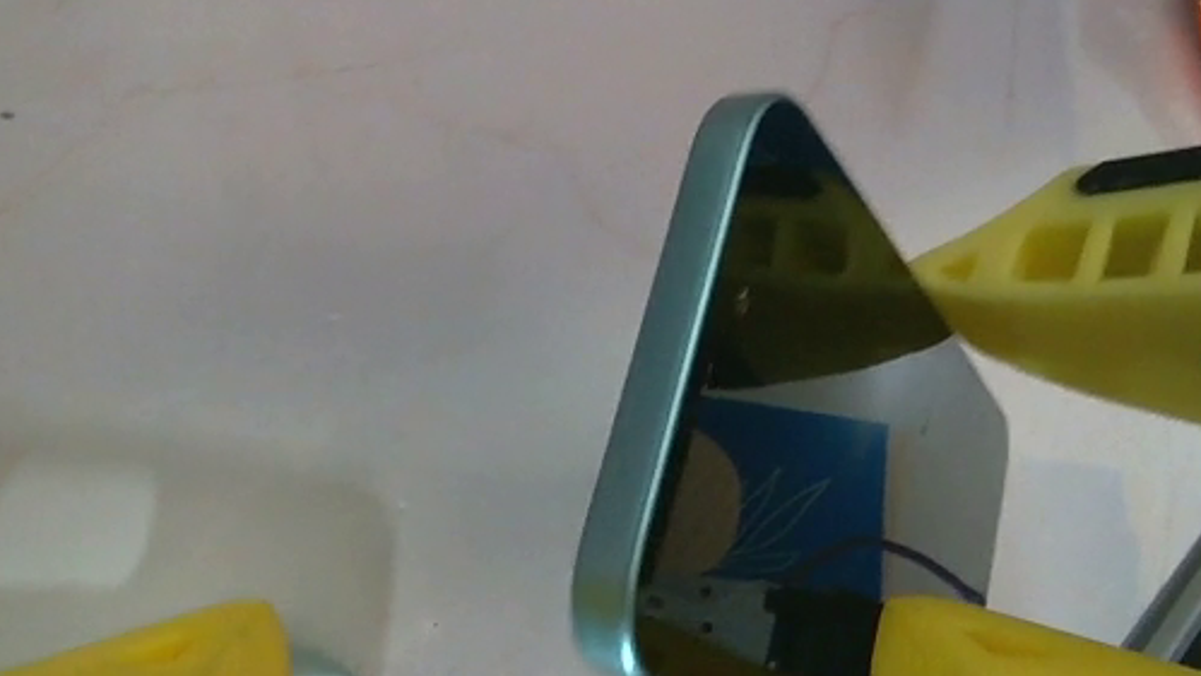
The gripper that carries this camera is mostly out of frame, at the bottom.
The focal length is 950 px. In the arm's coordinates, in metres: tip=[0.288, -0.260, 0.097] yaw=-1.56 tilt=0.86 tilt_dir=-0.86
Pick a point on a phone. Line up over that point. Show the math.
Phone: at (807, 458)
Spot straight below the gripper: (580, 646)
Gap right in the image ~ 0.046 m
Gap up in the image ~ 0.015 m
Image right, in the arm's axes = (cos(yaw), sin(yaw)) = (cos(-1.56), sin(-1.56)) = (0.011, -1.000)
Image up, in the arm's axes = (-sin(yaw), cos(yaw)) = (1.000, 0.011)
Move = gap right * image right + gap up * image up = 0.046 * (0.011, -1.000) + 0.015 * (1.000, 0.011) = (0.016, -0.046) m
Target = tip + move = (0.288, -0.260) + (0.016, -0.046) = (0.304, -0.306) m
Distance to move = sqrt(0.016**2 + (-0.046)**2) = 0.049 m
Lined up to begin with (within 0.02 m)? 0.049 >= 0.02, so no
